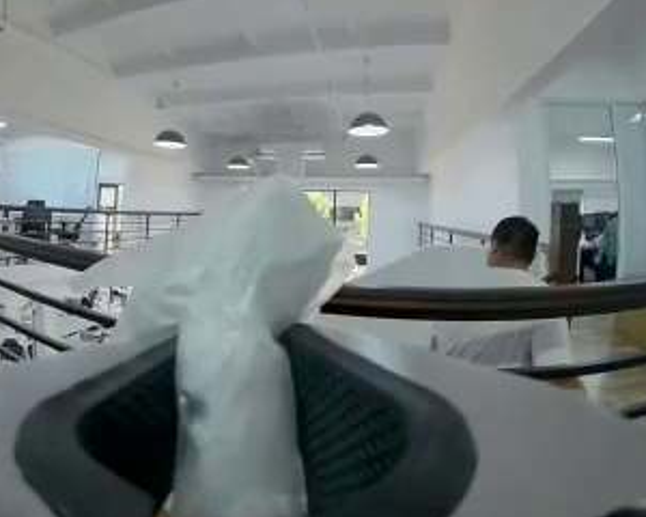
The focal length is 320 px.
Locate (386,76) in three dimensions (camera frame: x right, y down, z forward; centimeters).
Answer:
(117.4, -294.2, 489.2)

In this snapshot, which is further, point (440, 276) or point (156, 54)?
point (156, 54)

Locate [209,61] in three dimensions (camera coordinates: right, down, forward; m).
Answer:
(-1.609, -2.827, 3.933)

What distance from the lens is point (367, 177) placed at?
261.19 inches

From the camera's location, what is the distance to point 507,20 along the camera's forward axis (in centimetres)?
208.0

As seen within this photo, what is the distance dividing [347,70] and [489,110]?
264.8 cm

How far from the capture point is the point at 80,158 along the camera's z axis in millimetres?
5024

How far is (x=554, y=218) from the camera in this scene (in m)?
1.991

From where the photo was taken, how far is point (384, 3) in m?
3.094

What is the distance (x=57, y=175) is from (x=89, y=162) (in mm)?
860

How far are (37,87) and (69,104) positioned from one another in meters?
0.605

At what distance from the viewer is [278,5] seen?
303.3cm

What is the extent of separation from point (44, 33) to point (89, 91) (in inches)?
51.67

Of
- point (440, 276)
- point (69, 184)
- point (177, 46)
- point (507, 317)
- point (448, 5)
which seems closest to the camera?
point (507, 317)

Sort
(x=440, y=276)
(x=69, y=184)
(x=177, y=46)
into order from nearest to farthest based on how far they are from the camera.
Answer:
(x=440, y=276) → (x=177, y=46) → (x=69, y=184)

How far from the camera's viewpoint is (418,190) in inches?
260.77

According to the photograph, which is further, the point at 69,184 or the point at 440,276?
the point at 69,184

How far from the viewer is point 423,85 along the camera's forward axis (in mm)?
4936

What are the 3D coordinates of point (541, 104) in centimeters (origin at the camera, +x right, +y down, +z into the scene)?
(222.2, -133.6, 276.2)

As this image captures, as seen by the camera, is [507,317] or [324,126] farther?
[324,126]

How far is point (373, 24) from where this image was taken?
3619 mm

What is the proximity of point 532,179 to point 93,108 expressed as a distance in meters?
6.192

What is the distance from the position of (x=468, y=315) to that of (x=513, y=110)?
2900 mm
